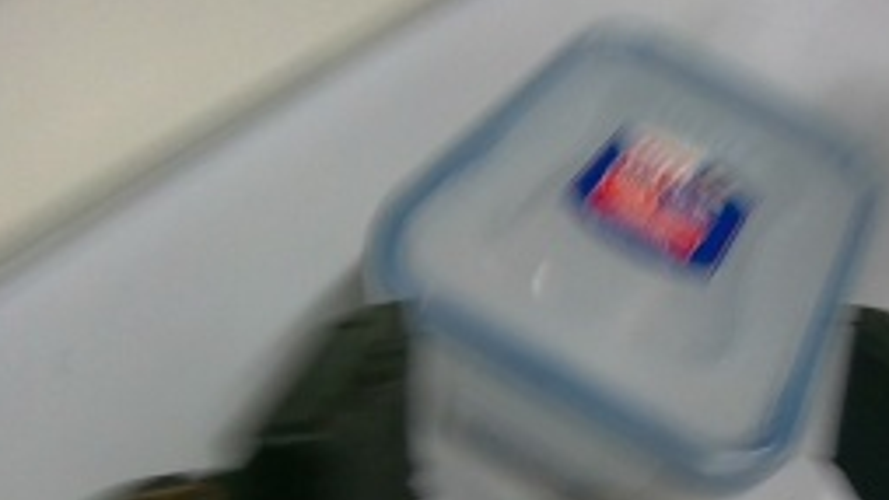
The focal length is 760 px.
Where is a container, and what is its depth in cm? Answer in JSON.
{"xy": [614, 253], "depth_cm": 15.7}
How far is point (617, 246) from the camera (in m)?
0.158
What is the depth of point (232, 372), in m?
0.177
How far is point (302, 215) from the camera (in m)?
0.211
